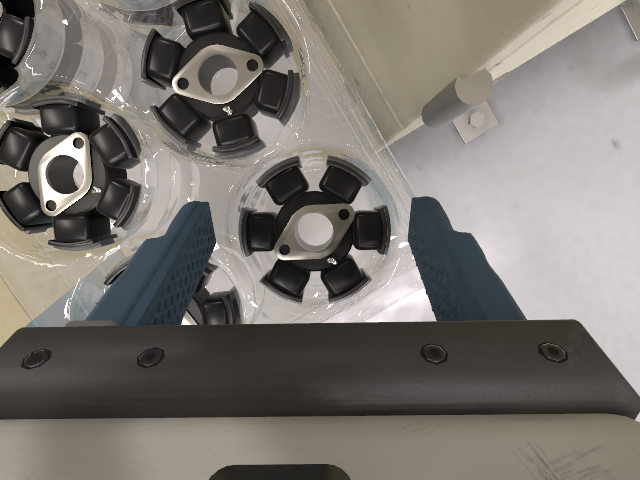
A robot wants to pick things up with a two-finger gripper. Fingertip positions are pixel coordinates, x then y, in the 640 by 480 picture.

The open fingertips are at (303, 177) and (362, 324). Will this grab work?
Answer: No

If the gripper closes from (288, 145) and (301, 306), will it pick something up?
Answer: Yes

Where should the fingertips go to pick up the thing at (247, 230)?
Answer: [[233, 200], [397, 254]]

